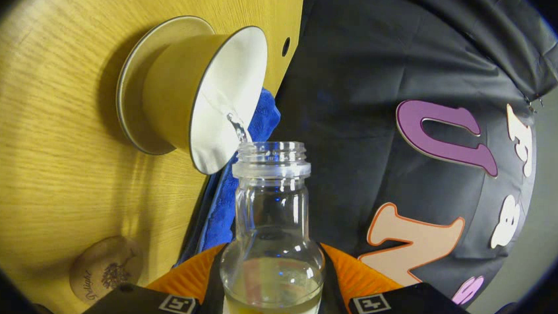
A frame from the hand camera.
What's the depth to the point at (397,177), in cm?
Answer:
Roughly 49.3 cm
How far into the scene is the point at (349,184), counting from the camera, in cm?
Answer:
Roughly 51.4 cm
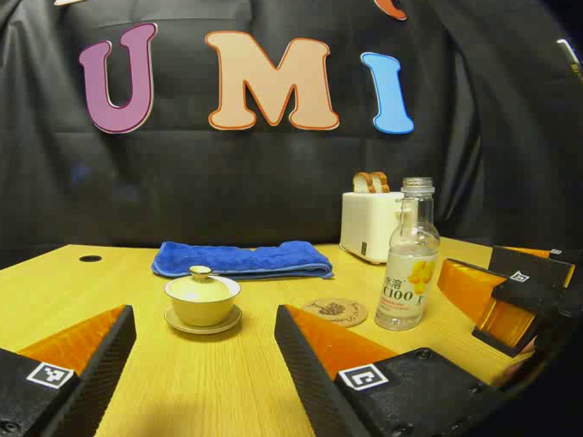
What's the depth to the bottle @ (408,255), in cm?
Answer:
Roughly 27.4 cm
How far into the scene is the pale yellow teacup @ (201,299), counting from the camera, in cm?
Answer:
Roughly 26.3 cm
